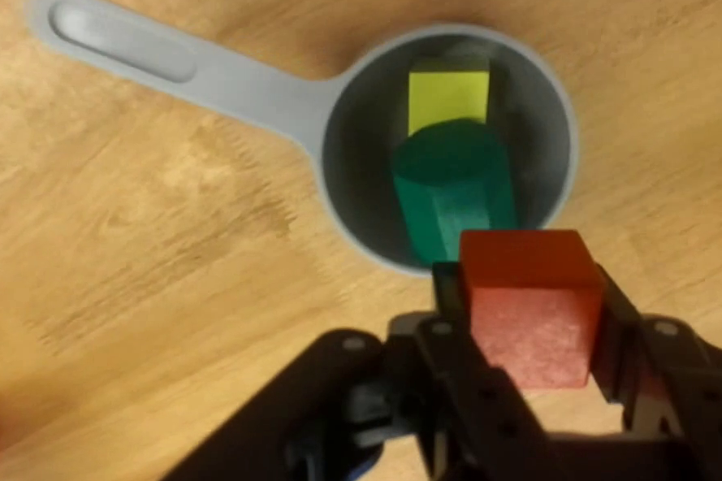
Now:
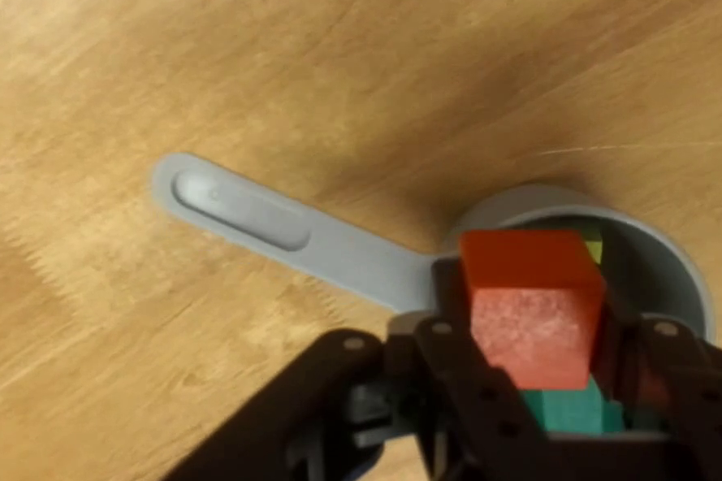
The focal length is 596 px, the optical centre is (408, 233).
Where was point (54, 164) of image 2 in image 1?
out of view
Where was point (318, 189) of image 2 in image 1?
[218, 27]
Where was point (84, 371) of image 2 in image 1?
[13, 211]
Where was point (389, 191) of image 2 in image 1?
[288, 30]
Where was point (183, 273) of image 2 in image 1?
[95, 113]
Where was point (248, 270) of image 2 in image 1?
[158, 111]
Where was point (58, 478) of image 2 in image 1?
[1, 315]
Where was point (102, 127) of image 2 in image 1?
out of view
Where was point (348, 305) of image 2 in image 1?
[260, 146]
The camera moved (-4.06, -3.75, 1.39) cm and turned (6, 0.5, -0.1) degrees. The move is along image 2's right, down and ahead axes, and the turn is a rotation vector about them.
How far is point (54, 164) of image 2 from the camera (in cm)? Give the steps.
Same point in image 1: out of view, so can't triangulate
Depth by eye ≈ 20.3 cm
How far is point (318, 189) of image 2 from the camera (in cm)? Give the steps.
Same point in image 1: (218, 27)
Lens distortion: small
Without the rotation = (218, 27) rotated by (-6, -0.5, 0.1) degrees = (218, 94)
Parallax in x = 218 - 318 = -100 px
Pixels from centre = 218 - 408 = -190 px
Depth = (focal length × move right - pixels from centre × move ahead) / parallax = (596 × (-4.06) - (-190) × 1.39) / (-100) = (-2419.76 - (-264.1)) / (-100) = -2155.66 / (-100) = 21.6 cm
